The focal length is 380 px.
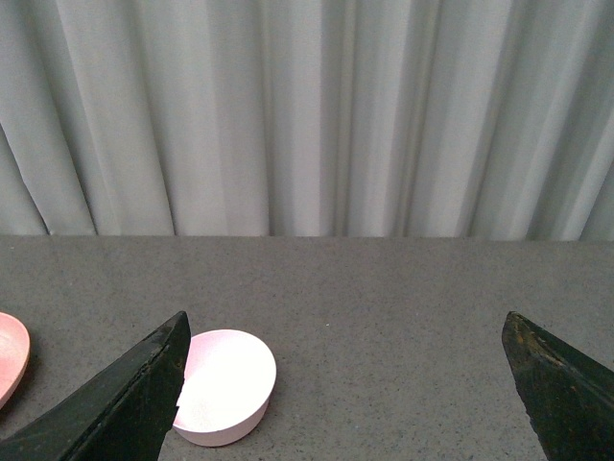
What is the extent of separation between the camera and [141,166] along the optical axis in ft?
2.084

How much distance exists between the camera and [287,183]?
0.687 m

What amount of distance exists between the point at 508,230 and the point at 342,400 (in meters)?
0.501

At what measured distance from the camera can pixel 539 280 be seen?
0.602 m

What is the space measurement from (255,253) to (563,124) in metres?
0.551

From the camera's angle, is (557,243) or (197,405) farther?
(557,243)

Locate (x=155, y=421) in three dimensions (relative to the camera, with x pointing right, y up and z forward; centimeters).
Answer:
(-3.3, -4.0, 8.2)

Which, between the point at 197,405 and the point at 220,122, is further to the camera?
the point at 220,122

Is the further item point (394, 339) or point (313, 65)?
point (313, 65)

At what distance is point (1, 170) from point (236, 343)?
0.522m

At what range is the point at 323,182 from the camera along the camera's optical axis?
66.8 centimetres

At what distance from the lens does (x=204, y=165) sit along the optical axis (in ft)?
2.116

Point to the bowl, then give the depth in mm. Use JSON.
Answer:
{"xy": [225, 384], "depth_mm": 430}

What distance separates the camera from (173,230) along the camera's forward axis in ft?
2.380

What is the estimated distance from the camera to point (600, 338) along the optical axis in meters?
0.494

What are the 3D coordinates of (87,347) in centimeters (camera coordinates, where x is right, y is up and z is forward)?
(-27.7, -14.1, 47.7)

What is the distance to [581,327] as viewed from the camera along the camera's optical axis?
51.1cm
